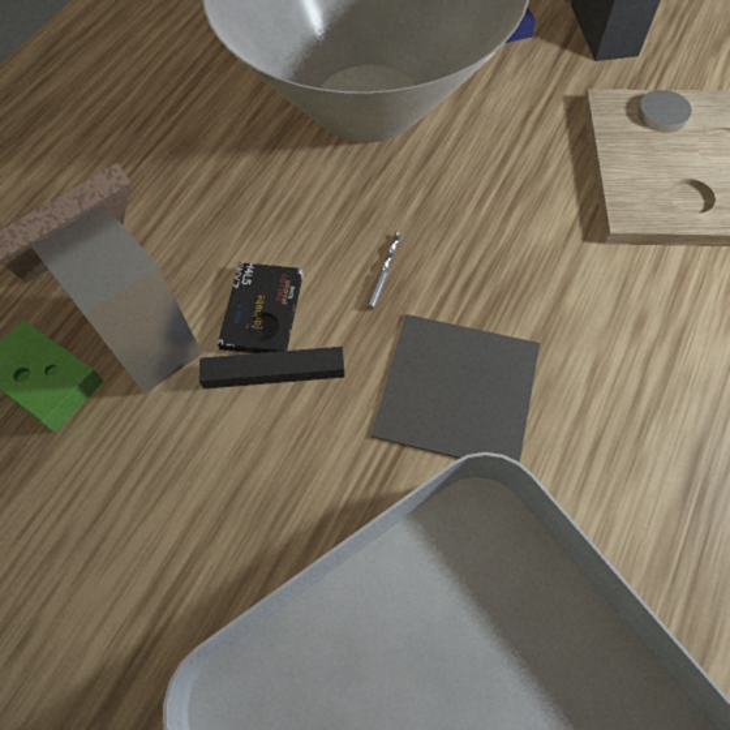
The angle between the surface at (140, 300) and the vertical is 0°.
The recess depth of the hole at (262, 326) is 0.6 cm.
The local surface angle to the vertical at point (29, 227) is 53°.
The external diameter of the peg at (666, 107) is 4.1 cm.
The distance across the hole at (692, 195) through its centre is 3.5 cm.
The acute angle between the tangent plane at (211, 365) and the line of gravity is 90°.
